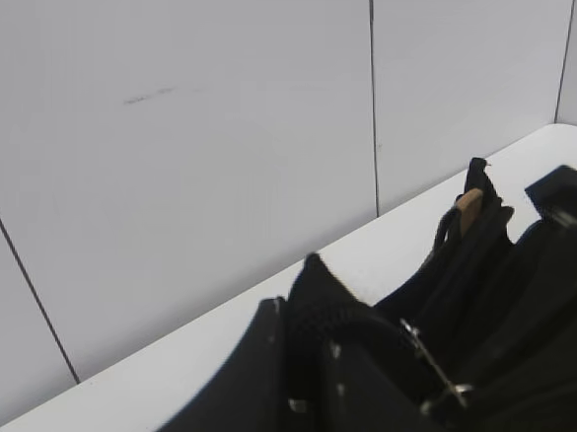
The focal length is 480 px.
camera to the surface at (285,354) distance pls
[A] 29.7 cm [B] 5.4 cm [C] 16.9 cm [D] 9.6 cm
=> D
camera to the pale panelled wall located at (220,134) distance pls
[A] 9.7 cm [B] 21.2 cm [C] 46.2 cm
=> C
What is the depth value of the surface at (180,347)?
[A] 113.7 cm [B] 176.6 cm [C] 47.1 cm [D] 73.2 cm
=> C
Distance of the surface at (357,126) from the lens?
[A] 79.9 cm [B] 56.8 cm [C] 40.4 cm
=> B
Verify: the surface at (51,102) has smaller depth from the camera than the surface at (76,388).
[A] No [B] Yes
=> B
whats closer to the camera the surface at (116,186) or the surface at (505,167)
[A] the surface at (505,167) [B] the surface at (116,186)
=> B
